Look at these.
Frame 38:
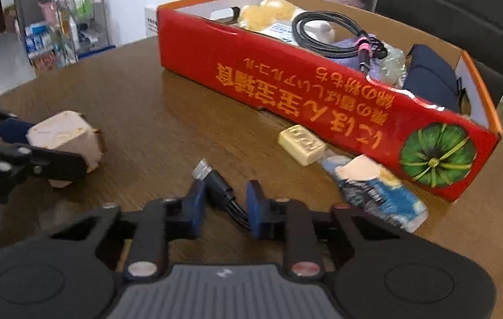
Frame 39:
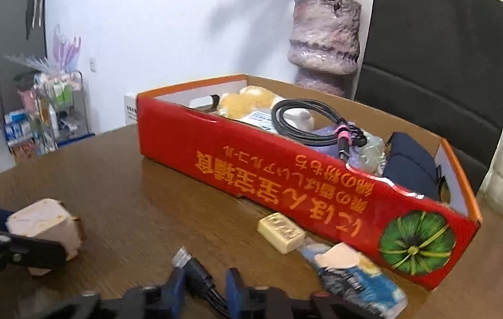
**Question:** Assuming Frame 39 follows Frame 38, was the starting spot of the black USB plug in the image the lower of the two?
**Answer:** No

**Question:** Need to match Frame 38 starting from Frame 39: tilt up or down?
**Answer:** Down

